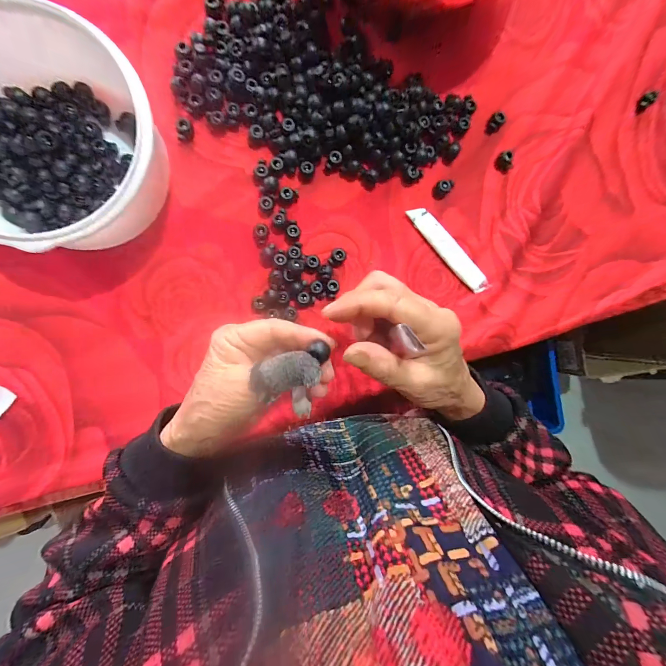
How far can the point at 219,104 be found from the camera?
0.28 meters

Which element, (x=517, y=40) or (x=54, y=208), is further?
(x=517, y=40)

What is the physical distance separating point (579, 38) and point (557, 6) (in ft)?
0.14

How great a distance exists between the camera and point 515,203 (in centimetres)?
32.3

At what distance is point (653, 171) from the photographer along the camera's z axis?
34.6 centimetres

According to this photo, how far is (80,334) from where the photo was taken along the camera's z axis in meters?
0.29

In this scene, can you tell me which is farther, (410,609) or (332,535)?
(332,535)

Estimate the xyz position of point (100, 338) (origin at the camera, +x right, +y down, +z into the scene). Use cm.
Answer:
(-22.3, 0.5, 28.9)

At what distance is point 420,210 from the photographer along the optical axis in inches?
12.11

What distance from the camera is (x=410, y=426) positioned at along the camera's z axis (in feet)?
0.86

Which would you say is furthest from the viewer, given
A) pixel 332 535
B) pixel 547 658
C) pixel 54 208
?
pixel 54 208

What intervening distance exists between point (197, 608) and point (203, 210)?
0.981ft

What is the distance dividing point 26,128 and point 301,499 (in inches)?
14.19

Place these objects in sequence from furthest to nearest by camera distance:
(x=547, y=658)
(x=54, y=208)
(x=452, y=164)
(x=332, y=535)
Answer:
1. (x=452, y=164)
2. (x=54, y=208)
3. (x=332, y=535)
4. (x=547, y=658)

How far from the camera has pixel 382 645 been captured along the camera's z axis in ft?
0.42

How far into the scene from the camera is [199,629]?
0.15m

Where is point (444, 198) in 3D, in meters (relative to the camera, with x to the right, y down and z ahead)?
(0.117, -0.142, 0.318)

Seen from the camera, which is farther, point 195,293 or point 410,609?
point 195,293

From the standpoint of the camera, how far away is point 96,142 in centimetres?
26.9

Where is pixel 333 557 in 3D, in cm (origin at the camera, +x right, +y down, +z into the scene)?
(0.0, 12.6, 17.0)

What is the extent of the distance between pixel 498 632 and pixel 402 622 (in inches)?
1.64

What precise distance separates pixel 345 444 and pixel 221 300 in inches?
7.17

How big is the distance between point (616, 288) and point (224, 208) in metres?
0.43
